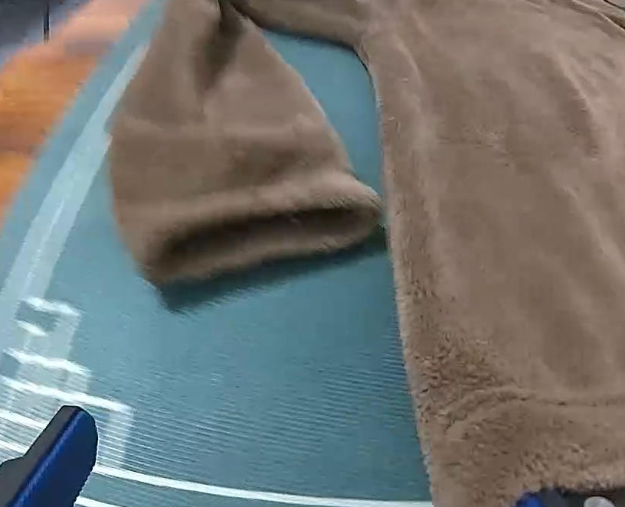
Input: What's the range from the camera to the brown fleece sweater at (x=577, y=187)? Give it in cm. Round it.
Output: 26 centimetres
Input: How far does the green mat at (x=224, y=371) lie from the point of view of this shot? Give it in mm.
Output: 184 millimetres
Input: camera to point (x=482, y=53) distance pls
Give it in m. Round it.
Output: 0.35 metres
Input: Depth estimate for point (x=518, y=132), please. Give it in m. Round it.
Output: 0.29 metres
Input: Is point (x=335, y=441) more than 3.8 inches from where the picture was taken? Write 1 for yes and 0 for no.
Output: 1
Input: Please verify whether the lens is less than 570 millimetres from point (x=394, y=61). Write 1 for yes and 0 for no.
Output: 1
